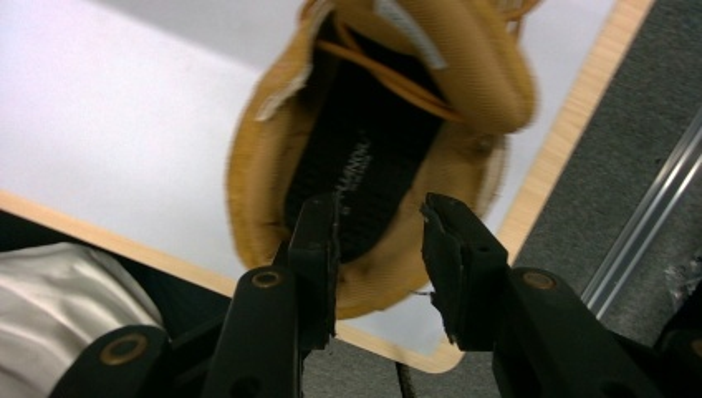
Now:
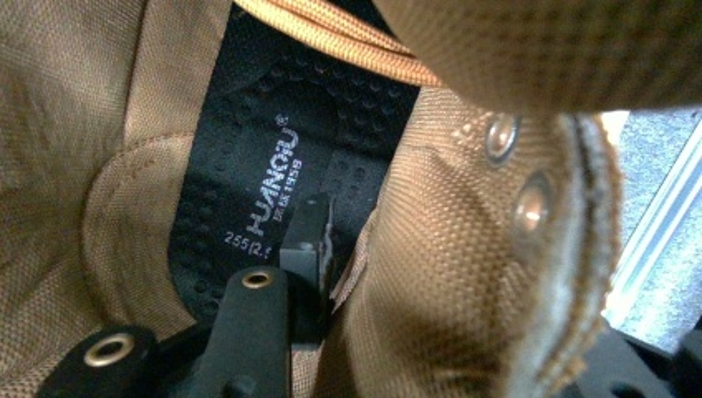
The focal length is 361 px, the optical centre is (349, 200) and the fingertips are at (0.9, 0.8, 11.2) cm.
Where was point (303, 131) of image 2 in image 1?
[374, 139]
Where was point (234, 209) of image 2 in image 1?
[326, 181]
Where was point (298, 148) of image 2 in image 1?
[370, 148]
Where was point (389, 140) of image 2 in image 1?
[422, 149]
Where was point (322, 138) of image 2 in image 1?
[384, 144]
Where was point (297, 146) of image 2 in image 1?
[369, 147]
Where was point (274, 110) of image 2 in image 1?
[355, 125]
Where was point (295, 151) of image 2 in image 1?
[368, 150]
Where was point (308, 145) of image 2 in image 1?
[376, 147]
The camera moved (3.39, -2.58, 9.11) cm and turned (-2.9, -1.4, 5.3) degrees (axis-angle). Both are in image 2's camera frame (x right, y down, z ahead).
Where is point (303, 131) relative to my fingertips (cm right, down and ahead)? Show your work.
In image 1: (374, 139)
Lens distortion: small
Without the rotation = (374, 139) rotated by (2.9, 1.4, -5.3) degrees = (376, 117)
Parallax in x = 376 - 303 = 73 px
Pixels from centre = 376 - 349 = 27 px
Depth = (focal length × move right - pixels from centre × move ahead) / parallax = (361 × 3.39 - 27 × 9.11) / 73 = (1223.79 - 245.97) / 73 = 977.82 / 73 = 13.4 cm
Right of the camera = (x - centre x) × depth / focal length = (303 - 349) × 13.4 / 361 = -1.7 cm
Down from the camera = (y - centre y) × depth / focal length = (131 - 200) × 13.4 / 361 = -2.6 cm
Offset = (right, down, depth) - fingertips = (-1.7, -2.6, 13.4) - (0.9, 0.8, 11.2) = (-2.6, -3.4, 2.2) cm
Would closing now pinch that exact spot? no
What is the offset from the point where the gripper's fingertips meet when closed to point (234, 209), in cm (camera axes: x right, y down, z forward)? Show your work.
In image 1: (326, 181)
Lens distortion: small
Without the rotation = (326, 181) rotated by (2.9, 1.4, -5.3) degrees = (332, 164)
Parallax in x = 332 - 234 = 98 px
Pixels from centre = 332 - 349 = -17 px
Depth = (focal length × move right - pixels from centre × move ahead) / parallax = (361 × 3.39 - (-17) × 9.11) / 98 = (1223.79 - (-154.87)) / 98 = 1378.66 / 98 = 14.1 cm
Right of the camera = (x - centre x) × depth / focal length = (234 - 349) × 14.1 / 361 = -4.5 cm
Down from the camera = (y - centre y) × depth / focal length = (209 - 200) × 14.1 / 361 = 0.4 cm
Offset = (right, down, depth) - fingertips = (-4.5, 0.4, 14.1) - (0.9, 0.8, 11.2) = (-5.4, -0.4, 2.9) cm
Would closing now pinch that exact spot? no
